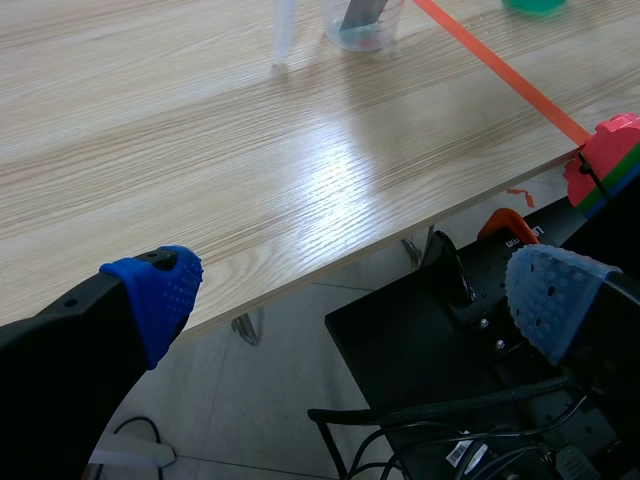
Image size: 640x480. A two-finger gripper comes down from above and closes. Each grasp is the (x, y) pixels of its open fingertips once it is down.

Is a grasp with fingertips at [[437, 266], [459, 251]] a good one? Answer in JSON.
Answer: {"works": true}

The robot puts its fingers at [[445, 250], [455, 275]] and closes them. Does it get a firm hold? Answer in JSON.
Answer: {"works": false, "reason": "too_narrow"}

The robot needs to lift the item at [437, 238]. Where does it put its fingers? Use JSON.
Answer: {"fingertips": [[441, 272], [464, 259]]}

